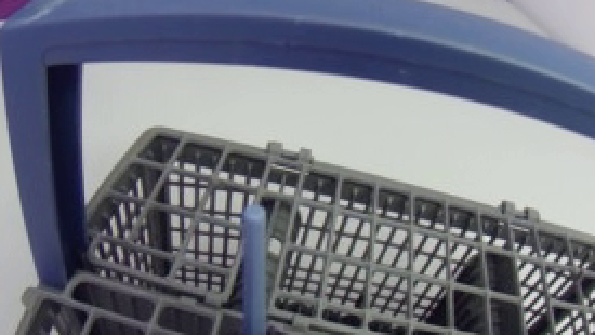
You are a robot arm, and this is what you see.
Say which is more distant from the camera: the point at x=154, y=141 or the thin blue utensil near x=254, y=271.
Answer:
That would be the point at x=154, y=141.
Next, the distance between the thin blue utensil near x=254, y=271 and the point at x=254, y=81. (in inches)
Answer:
approx 14.4 in
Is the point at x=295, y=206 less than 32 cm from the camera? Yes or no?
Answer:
yes
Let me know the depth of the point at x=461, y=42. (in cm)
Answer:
Looks like 6.7 cm.
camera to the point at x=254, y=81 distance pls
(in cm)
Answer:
About 44.6 cm from the camera.
